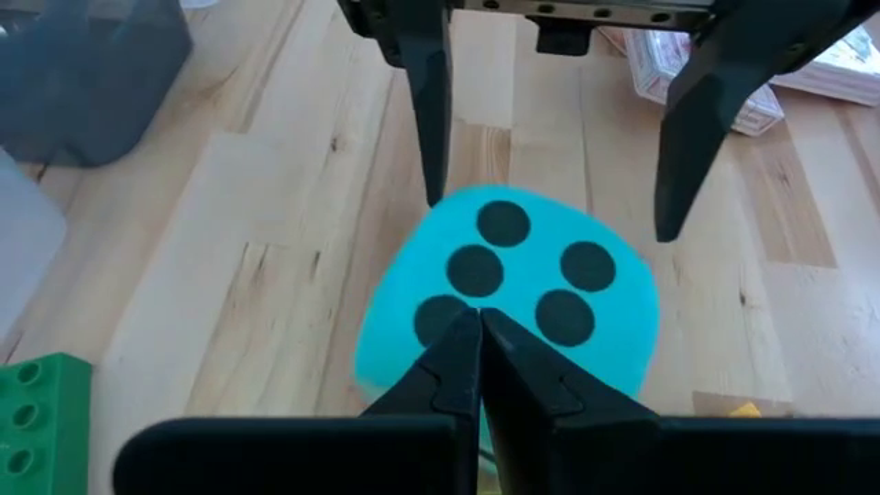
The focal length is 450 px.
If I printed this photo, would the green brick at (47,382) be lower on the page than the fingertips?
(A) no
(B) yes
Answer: B
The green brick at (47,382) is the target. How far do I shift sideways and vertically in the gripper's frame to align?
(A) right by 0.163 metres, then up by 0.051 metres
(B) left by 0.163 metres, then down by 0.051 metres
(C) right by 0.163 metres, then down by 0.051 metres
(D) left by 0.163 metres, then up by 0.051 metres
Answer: B
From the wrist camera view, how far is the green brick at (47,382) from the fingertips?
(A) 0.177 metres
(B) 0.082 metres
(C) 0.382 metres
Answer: A
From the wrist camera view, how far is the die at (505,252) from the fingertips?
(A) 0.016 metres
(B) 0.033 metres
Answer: B
